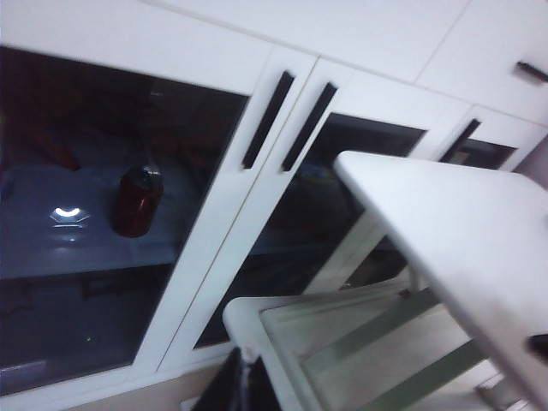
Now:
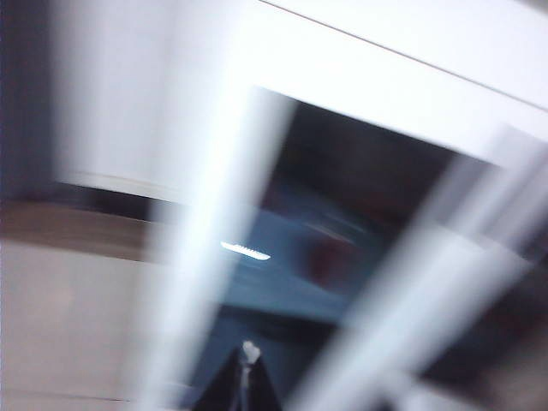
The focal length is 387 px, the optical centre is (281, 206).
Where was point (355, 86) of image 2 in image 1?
[102, 36]
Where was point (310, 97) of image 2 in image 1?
[51, 49]
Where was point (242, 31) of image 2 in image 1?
out of view
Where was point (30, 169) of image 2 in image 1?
out of view
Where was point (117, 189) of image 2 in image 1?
out of view
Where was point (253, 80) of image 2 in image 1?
out of view
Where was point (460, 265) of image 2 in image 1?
[264, 198]
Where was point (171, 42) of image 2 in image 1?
out of view
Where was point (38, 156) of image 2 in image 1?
out of view
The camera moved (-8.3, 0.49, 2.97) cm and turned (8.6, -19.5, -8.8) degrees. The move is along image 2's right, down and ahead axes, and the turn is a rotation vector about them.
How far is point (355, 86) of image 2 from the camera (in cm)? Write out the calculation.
Match in image 1: (102, 36)
Lens distortion: small
With the camera's turn undone = (102, 36) rotated by (-8.6, 19.5, 8.8) degrees = (269, 99)
Disparity in x = 269 - 355 = -86 px
Pixels from centre = 269 - 281 = -12 px
Depth = (focal length * move right - pixels from centre * move ahead) / disparity = (387 * (-8.3) - (-12) * 2.97) / (-86) = (-3212.1 - (-35.64)) / (-86) = -3176.46 / (-86) = 36.9 cm
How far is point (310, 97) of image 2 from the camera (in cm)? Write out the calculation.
Match in image 1: (51, 49)
Lens distortion: small
With the camera's turn undone = (51, 49) rotated by (-8.6, 19.5, 8.8) degrees = (228, 108)
Disparity in x = 228 - 310 = -82 px
Pixels from centre = 228 - 281 = -53 px
Depth = (focal length * move right - pixels from centre * move ahead) / disparity = (387 * (-8.3) - (-53) * 2.97) / (-82) = (-3212.1 - (-157.41)) / (-82) = -3054.69 / (-82) = 37.3 cm
